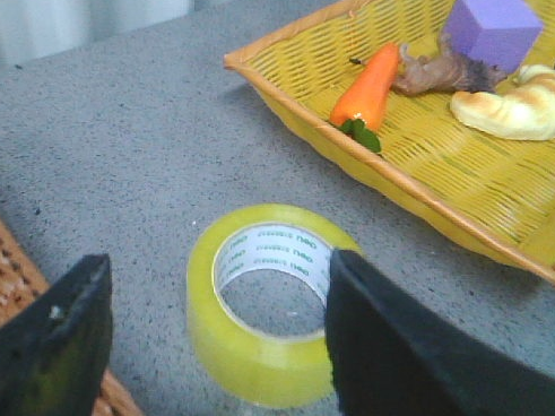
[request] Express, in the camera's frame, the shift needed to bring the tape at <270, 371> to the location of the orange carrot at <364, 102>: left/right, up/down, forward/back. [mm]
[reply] right: 90; up: 154; forward: 161
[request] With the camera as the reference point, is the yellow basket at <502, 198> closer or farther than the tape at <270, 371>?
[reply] farther
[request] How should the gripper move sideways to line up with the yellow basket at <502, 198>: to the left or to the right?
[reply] right
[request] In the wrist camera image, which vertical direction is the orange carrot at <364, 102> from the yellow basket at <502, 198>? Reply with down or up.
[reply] up
